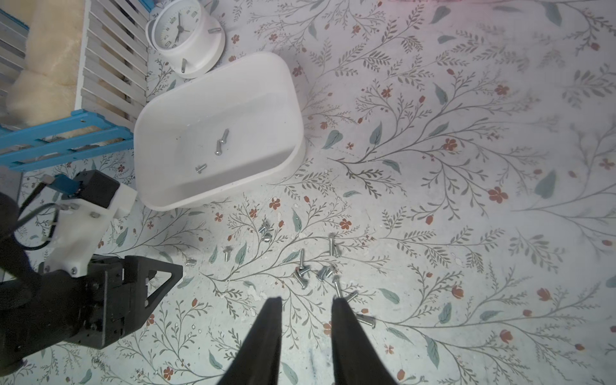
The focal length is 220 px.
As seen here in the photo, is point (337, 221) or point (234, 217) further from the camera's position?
point (234, 217)

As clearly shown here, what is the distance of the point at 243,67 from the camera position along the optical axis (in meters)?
0.302

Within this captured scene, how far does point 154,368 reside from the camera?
317 millimetres

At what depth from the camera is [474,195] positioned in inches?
10.25

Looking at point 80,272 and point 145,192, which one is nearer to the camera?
point 80,272

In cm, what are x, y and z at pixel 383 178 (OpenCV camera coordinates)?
(10.5, -1.2, 28.9)

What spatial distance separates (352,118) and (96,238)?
0.333m

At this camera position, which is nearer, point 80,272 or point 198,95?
point 80,272

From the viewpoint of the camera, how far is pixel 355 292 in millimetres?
272

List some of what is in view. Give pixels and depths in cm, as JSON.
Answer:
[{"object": "floral desk", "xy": [432, 207], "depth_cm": 26.9}, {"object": "white plastic storage box", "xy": [167, 110], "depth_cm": 33.2}]

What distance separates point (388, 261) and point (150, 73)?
529 millimetres

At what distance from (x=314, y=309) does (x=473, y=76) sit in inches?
13.94

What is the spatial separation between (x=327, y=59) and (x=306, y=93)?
0.061m

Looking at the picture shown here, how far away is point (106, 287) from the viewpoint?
0.658ft

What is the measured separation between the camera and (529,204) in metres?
0.246

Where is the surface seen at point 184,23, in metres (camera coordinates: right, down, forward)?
(-0.203, -0.260, 0.363)

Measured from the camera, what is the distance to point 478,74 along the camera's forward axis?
0.931ft

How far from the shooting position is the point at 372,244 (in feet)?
0.911
